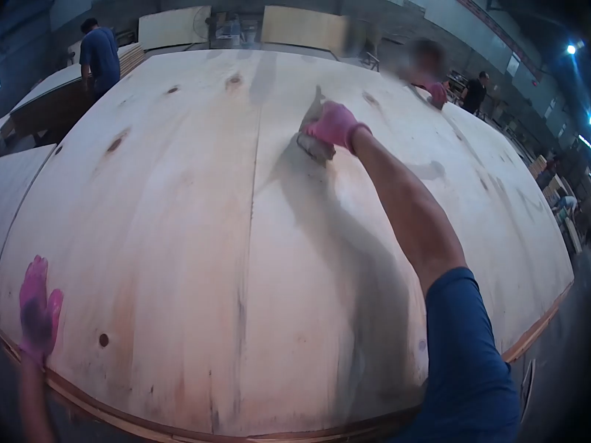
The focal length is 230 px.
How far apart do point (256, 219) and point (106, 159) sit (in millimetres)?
375

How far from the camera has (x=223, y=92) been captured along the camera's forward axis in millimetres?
545

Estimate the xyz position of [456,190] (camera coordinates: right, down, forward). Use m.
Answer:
(0.430, -0.078, 0.488)

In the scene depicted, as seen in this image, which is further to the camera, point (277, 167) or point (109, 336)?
point (277, 167)

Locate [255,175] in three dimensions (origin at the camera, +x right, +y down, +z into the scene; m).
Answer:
(-0.069, -0.081, 0.388)

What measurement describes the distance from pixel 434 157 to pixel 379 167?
0.397 metres

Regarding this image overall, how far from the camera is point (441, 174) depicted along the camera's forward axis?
513mm

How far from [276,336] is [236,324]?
0.167 ft

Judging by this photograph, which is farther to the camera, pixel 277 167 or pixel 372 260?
pixel 277 167

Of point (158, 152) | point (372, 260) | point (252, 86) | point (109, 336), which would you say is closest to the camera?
point (109, 336)

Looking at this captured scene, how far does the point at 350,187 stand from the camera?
40.9 centimetres

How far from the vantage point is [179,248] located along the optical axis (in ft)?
0.948

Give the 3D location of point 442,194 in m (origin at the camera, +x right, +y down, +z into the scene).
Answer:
(0.361, -0.063, 0.467)

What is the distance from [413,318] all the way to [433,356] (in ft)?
0.335

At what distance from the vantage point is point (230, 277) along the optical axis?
28.5 centimetres

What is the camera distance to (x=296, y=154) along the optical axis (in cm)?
43.3

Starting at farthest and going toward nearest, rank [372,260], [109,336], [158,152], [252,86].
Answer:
[252,86], [158,152], [372,260], [109,336]

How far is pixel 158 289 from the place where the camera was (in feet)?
0.823

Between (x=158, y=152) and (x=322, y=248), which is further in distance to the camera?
(x=158, y=152)

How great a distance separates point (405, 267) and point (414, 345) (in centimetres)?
12.9

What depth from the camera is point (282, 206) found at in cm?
36.1

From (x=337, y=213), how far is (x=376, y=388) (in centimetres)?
28.1

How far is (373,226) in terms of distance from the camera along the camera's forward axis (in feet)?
1.216
